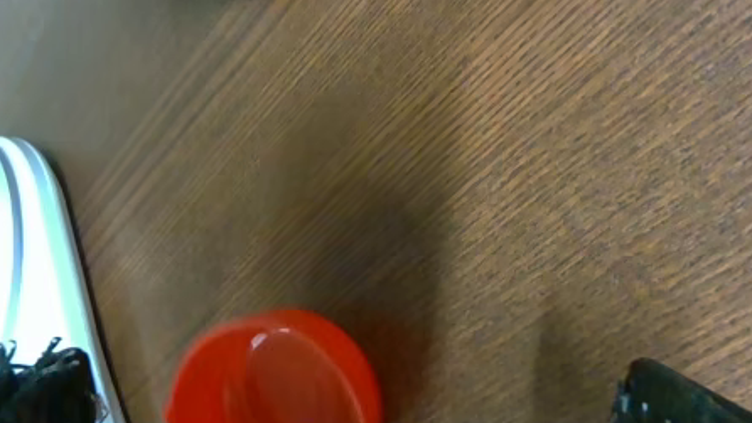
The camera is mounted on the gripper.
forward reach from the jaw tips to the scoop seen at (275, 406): 3.9 cm
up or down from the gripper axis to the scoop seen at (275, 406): down
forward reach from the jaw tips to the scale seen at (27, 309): 13.1 cm
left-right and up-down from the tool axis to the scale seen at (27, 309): left by 15.6 cm, down by 8.7 cm
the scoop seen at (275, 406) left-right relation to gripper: left
